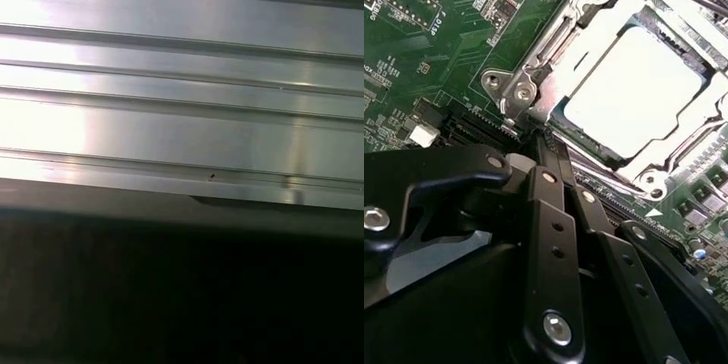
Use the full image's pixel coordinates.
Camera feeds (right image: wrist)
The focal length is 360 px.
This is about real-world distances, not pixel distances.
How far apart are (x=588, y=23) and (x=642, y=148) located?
0.06 metres

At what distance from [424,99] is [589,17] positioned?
0.07m

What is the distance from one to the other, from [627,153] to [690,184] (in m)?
0.04

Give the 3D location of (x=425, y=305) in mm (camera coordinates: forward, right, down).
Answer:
(65, -22, 23)

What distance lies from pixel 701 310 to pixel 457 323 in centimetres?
6.7

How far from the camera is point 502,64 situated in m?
0.14

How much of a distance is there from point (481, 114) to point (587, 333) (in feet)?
0.34

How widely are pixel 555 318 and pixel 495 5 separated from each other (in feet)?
0.37

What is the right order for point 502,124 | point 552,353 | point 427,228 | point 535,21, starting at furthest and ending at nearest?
point 502,124
point 535,21
point 427,228
point 552,353

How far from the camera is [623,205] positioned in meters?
0.18

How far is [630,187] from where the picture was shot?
17.6 cm

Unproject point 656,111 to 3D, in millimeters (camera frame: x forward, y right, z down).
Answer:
(150, 45, -29)

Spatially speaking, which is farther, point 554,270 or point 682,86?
point 682,86

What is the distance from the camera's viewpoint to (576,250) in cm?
9.1

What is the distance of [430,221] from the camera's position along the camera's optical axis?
0.341 feet

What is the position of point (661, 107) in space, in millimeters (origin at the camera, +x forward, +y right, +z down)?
(149, 46, -30)

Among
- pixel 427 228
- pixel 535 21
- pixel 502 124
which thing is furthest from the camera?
pixel 502 124

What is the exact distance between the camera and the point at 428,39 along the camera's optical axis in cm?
13.6

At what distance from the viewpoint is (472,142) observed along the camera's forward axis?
0.15 meters

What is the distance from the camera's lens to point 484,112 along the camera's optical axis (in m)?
0.15

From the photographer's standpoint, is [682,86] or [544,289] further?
[682,86]

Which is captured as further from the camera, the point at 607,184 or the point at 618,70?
the point at 607,184

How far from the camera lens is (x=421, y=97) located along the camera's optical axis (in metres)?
0.15
